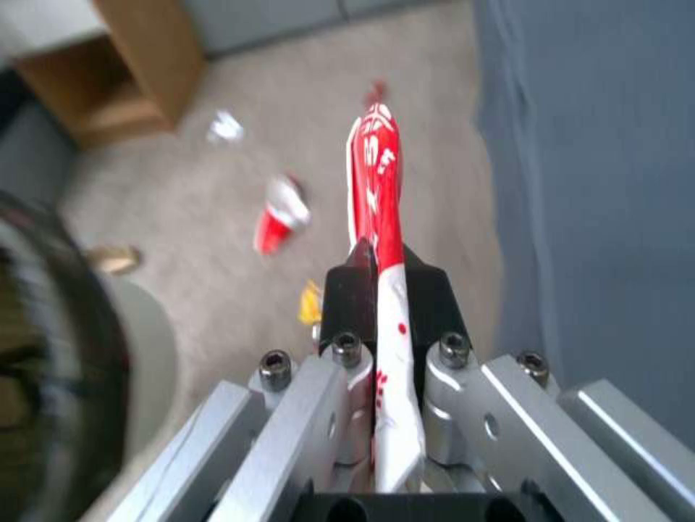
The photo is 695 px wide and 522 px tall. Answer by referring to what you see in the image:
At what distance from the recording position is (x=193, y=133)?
1.165 m

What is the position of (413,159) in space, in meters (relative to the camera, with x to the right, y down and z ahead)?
(0.157, -0.182, 0.844)

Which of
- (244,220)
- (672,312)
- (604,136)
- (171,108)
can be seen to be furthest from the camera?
(171,108)

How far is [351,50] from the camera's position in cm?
114.8

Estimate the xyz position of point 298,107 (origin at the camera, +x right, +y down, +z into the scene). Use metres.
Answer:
(-0.149, -0.350, 1.068)

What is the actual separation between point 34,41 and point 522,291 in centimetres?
139.5

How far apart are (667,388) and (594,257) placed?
7.8 cm

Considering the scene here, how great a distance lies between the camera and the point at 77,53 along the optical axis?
4.230 ft

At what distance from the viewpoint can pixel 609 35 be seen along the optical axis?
1.200 ft

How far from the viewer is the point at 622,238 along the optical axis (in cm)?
26.1

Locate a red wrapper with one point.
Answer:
(377,180)

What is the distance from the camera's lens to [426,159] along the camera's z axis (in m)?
0.833

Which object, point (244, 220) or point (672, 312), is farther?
point (244, 220)

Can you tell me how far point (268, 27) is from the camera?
1.275 meters

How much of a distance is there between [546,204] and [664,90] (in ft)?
0.480

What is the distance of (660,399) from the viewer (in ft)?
0.690

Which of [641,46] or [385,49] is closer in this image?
[641,46]

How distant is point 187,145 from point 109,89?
519 millimetres
